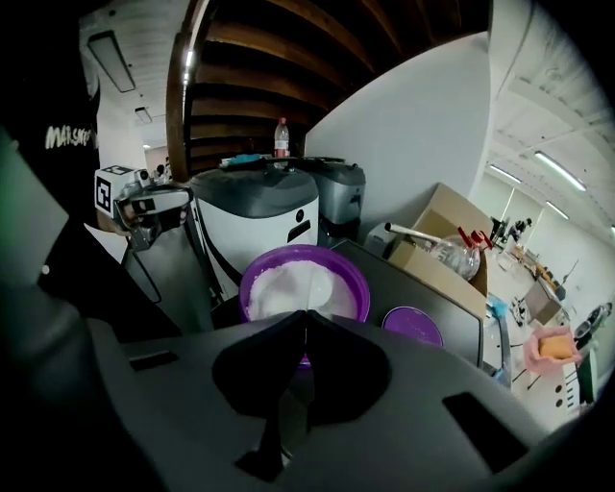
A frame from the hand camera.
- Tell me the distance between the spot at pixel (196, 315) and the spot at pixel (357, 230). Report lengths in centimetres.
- 166.0 cm
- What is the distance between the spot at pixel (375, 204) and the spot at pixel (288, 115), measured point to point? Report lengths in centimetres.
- 120.2 cm
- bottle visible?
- Yes
